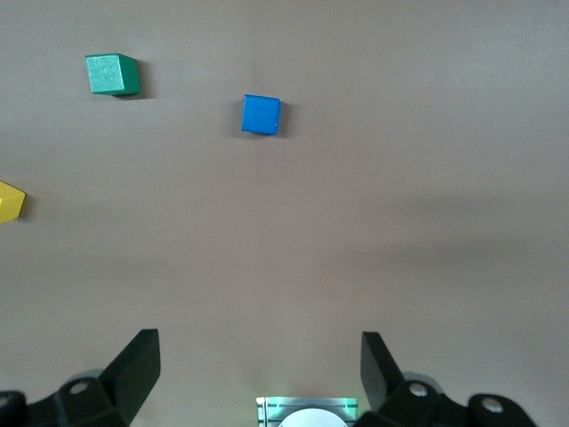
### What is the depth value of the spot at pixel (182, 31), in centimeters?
50.1 centimeters.

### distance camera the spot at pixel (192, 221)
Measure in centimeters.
57.6 centimeters.

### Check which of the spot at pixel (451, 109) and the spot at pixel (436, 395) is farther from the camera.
The spot at pixel (451, 109).

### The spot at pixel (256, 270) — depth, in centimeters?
59.6 centimeters.

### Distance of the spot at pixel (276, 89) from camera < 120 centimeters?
Yep.

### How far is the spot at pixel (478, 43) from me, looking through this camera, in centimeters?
48.9 centimeters.

